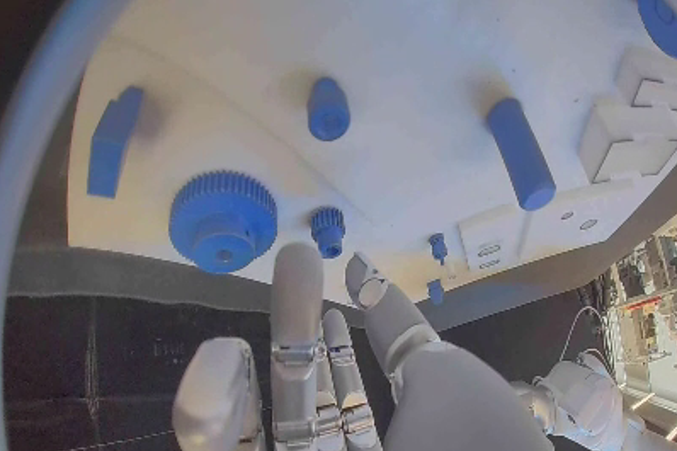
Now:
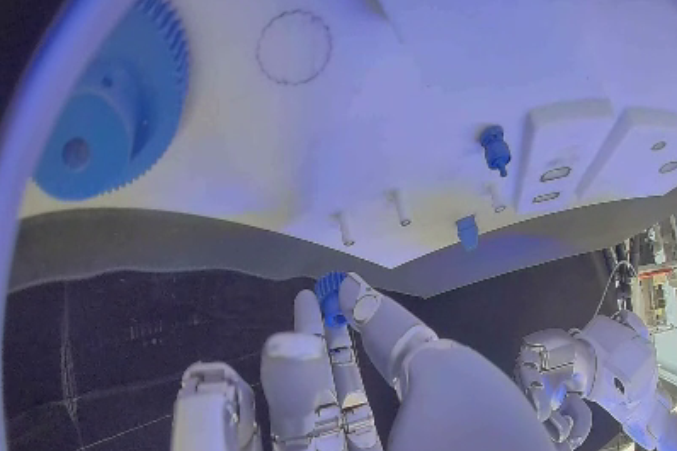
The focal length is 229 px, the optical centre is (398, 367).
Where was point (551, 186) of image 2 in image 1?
[489, 257]
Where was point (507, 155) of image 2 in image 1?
[445, 251]
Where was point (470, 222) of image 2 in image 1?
[437, 283]
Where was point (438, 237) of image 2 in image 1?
[413, 294]
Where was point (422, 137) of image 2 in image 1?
[392, 243]
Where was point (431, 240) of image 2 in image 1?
[408, 297]
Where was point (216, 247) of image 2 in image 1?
[256, 298]
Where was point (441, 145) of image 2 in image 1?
[404, 245]
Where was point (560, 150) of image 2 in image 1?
[485, 238]
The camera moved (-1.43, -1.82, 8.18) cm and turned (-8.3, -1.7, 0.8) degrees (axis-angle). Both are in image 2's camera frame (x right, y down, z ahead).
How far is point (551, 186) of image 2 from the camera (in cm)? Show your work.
In image 1: (489, 257)
Lens distortion: too large to triangulate
Depth ≈ 14.0 cm
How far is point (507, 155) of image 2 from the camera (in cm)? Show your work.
In image 1: (445, 251)
Lens distortion: too large to triangulate
Depth ≈ 9.9 cm
